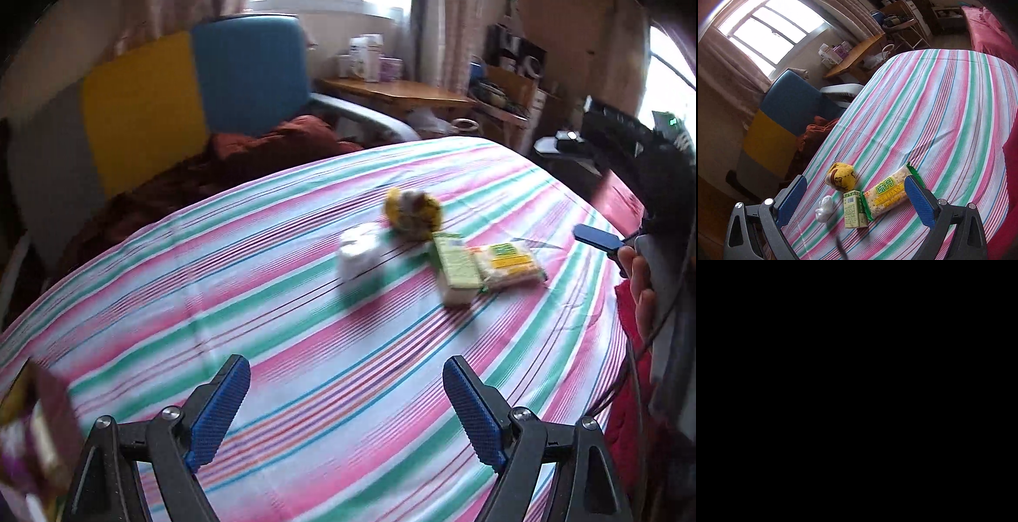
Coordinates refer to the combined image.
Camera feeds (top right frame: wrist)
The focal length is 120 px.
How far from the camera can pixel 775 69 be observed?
0.821 m

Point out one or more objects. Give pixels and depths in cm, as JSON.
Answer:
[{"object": "white crumpled plastic wad", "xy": [824, 208], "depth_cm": 24.9}, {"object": "green box", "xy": [855, 210], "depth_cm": 19.4}, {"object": "Weidan cracker pack", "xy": [890, 195], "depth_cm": 17.6}, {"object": "striped tablecloth", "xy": [938, 112], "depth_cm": 20.4}]

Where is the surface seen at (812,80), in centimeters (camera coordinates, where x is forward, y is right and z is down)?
(101.6, -41.2, -55.6)

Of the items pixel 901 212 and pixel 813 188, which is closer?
pixel 901 212

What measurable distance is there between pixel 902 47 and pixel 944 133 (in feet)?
4.132

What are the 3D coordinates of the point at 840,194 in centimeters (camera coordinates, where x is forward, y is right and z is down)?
(27.1, -3.8, 13.0)

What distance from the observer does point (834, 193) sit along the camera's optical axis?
0.934 feet

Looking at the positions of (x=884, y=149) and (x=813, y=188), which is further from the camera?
(x=813, y=188)

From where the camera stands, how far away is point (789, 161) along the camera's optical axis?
33.11 inches

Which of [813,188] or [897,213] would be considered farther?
[813,188]

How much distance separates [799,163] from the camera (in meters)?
0.711

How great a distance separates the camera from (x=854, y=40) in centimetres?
97.1

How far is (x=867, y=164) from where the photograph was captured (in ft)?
0.869

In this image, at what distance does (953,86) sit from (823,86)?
109.3 centimetres

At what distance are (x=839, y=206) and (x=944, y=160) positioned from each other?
235 mm

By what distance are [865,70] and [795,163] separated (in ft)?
2.643

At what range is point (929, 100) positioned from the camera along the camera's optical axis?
23.0 cm

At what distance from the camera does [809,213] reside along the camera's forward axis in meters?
0.301
